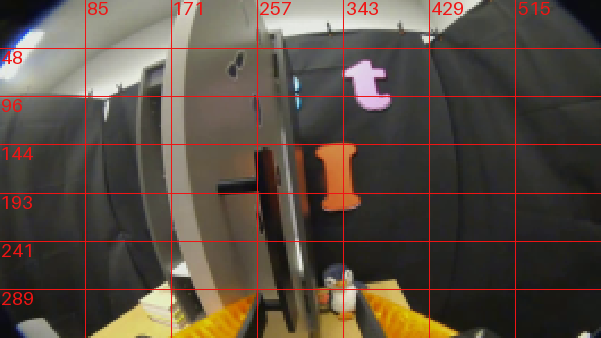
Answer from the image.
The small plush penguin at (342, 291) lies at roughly 62.6 cm from the camera.
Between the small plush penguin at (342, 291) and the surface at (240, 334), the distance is 65.9 cm.
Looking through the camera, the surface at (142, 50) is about 108.5 cm away.
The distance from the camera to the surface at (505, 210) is 62.2 cm.
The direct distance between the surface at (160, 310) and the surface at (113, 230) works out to 66.0 cm.
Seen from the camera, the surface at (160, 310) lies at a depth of 53.7 cm.
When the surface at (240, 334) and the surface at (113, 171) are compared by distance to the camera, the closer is the surface at (240, 334).
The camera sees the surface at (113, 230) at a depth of 91.1 cm.
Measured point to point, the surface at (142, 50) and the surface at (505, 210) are 212.3 cm apart.
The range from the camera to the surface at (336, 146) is 90.9 cm.
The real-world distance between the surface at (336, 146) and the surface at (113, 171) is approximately 115.0 cm.
